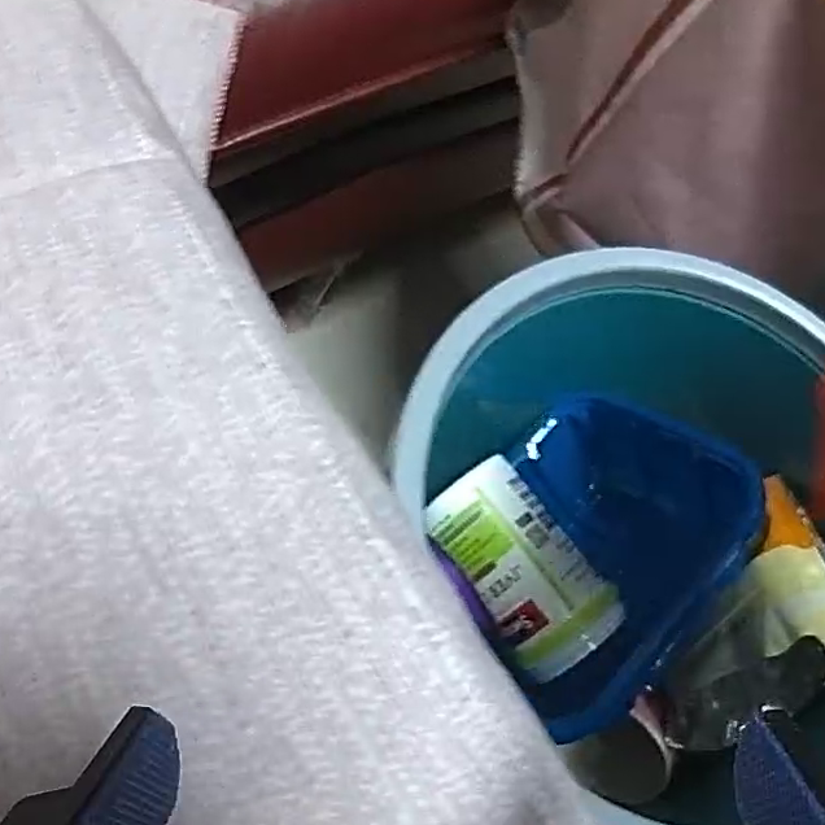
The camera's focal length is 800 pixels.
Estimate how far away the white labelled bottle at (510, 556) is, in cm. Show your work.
Real size ≈ 8.7 cm
Endpoints: (454, 484), (588, 655)
Size in the image = √((588 − 454)² + (655 − 484)²) = 217 px
Distance from the camera = focal length × real size / size in the image = 800 × 8.7 / 217 = 32.1 cm
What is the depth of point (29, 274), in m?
0.172
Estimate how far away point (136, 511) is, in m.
0.158
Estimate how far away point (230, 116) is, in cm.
39.2
